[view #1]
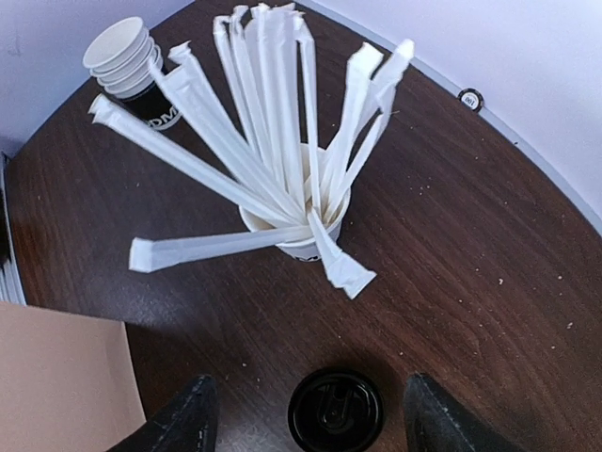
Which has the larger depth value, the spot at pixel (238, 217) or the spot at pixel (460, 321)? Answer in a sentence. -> Seen from the camera, of the spot at pixel (238, 217) and the spot at pixel (460, 321) the further one is the spot at pixel (238, 217).
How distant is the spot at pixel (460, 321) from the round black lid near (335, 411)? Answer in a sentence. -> The spot at pixel (460, 321) lies at a distance from the round black lid near (335, 411) of about 157 millimeters.
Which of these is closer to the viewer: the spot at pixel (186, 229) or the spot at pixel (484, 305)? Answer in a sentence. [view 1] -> The nearer to the camera, of the spot at pixel (186, 229) and the spot at pixel (484, 305), is the spot at pixel (484, 305).
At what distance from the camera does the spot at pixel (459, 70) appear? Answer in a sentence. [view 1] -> The distance between the lens and the spot at pixel (459, 70) is 385 millimeters.
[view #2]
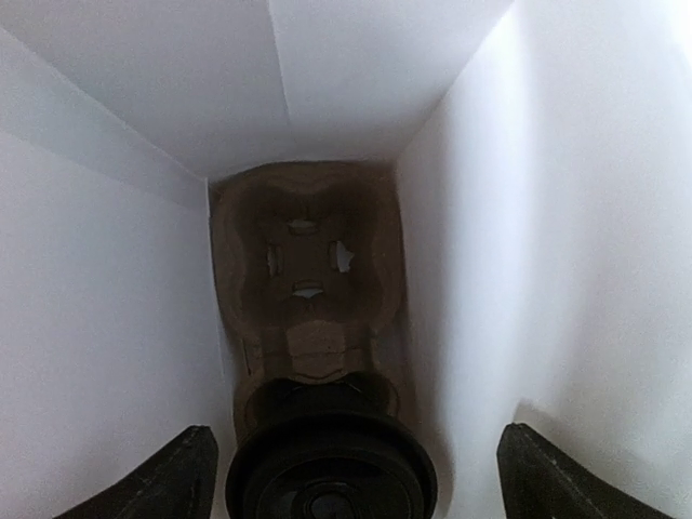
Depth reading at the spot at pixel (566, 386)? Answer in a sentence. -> The estimated depth of the spot at pixel (566, 386) from the camera is 78 millimeters.
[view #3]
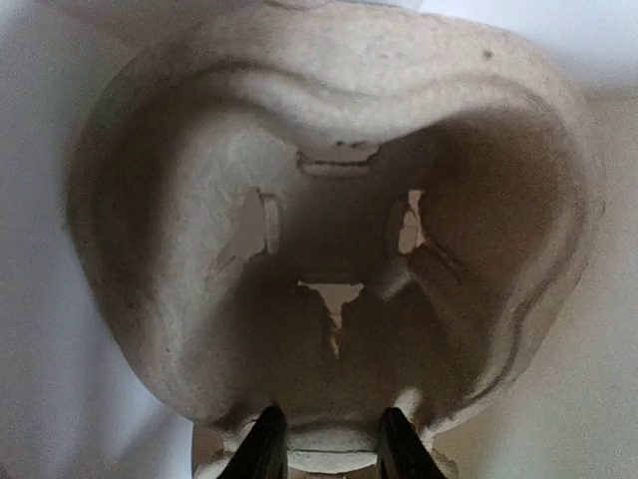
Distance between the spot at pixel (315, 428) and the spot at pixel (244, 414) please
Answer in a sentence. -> The segment joining the spot at pixel (315, 428) and the spot at pixel (244, 414) has a length of 20 millimeters.
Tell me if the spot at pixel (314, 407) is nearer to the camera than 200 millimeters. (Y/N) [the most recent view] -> Y
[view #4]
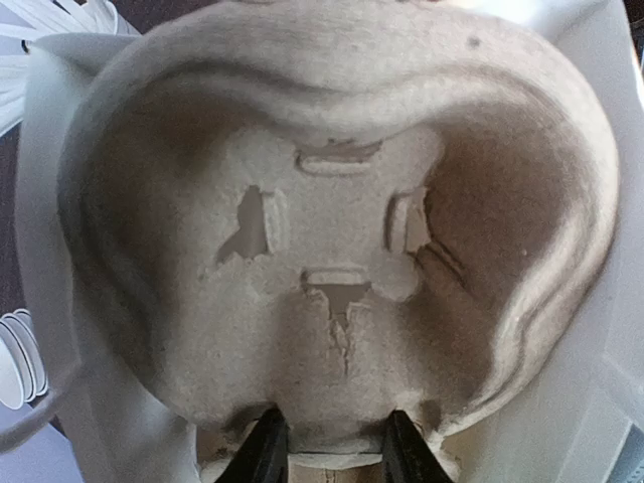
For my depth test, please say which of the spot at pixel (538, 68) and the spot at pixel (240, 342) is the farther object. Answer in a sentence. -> In terms of distance to the camera, between the spot at pixel (538, 68) and the spot at pixel (240, 342) the larger belongs to the spot at pixel (240, 342).
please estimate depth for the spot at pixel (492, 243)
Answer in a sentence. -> In this image, the depth of the spot at pixel (492, 243) is roughly 69 millimeters.
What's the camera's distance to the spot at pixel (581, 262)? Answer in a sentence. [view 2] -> Looking through the camera, the spot at pixel (581, 262) is about 73 millimeters away.
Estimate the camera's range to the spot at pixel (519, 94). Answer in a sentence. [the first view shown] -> From where the picture was taken, the spot at pixel (519, 94) is about 326 millimeters away.
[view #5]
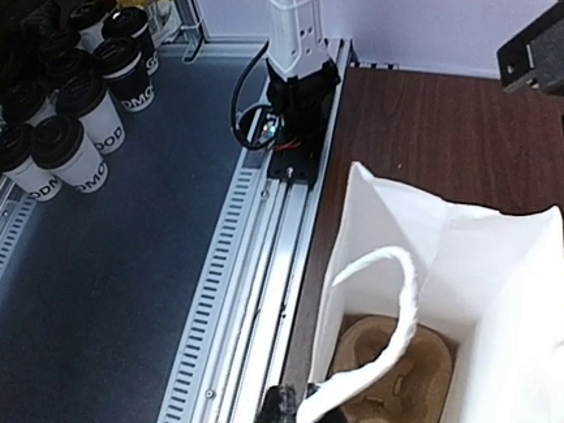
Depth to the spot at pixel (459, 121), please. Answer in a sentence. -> The distance from the camera to the spot at pixel (459, 121) is 625 millimeters.
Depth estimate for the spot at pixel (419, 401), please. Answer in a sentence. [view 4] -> The estimated depth of the spot at pixel (419, 401) from the camera is 87 millimeters.
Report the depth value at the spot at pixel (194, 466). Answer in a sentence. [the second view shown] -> The image puts the spot at pixel (194, 466) at a depth of 76 millimeters.
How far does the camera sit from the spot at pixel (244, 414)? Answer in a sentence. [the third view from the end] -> Along the camera's viewing axis, the spot at pixel (244, 414) is 83 millimeters out.
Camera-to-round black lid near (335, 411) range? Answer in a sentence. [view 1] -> The depth of the round black lid near (335, 411) is 266 millimeters.
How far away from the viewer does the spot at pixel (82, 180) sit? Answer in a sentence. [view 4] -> The camera is separated from the spot at pixel (82, 180) by 49 millimeters.
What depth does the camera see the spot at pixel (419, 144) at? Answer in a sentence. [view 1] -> The distance between the lens and the spot at pixel (419, 144) is 371 millimeters.
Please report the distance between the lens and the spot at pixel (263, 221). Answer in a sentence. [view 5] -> From the lens, the spot at pixel (263, 221) is about 584 millimeters away.
